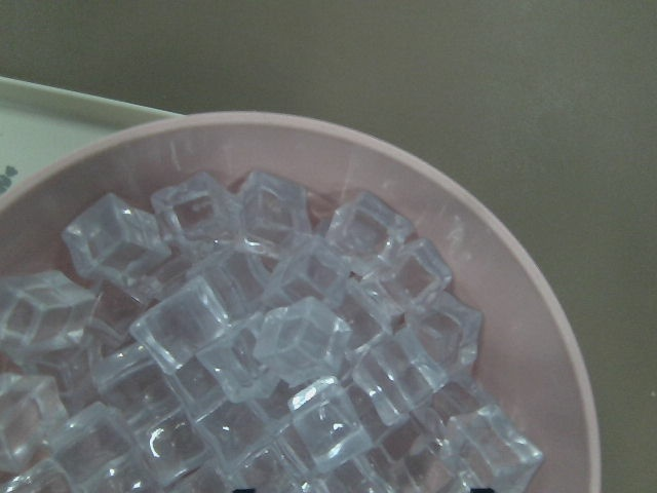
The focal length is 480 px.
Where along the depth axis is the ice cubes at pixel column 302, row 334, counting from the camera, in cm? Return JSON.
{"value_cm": 15.9}
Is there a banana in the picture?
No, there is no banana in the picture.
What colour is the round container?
The round container is pink.
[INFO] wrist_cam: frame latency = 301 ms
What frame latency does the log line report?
The log line reports a frame latency of 301 ms.
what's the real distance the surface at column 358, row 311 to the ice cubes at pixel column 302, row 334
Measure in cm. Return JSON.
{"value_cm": 2.2}
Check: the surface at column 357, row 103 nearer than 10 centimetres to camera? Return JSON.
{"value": false}
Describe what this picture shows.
A round container holding many clear cubes sits on a plain surface, with part of a pale flat item showing at the left.
